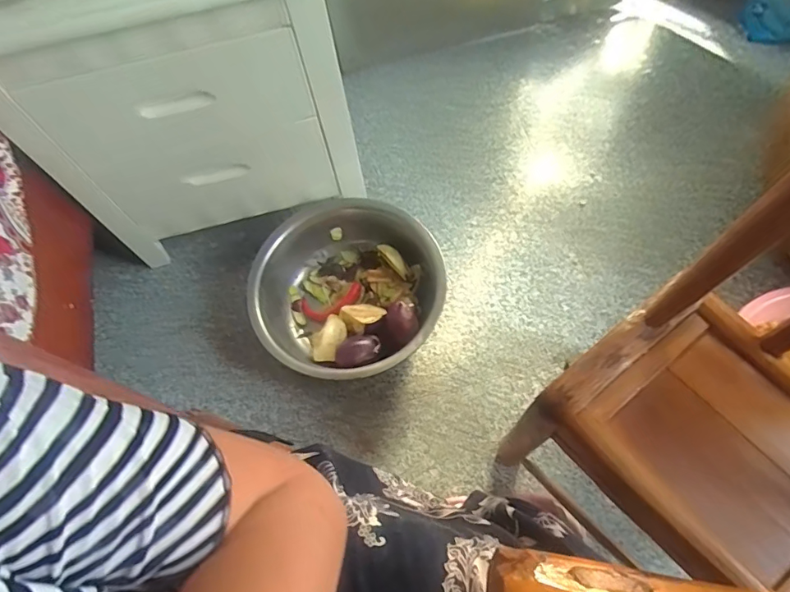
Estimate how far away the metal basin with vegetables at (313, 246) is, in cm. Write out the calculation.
Endpoints: (246, 288), (447, 288)
Actual span ~ 36.8 cm
Span in the image = 447 - 246 = 201 px
Focal length ~ 490 px
Depth = focal length * actual span / span in the image = 490 * 36.8 / 201 = 89.7 cm
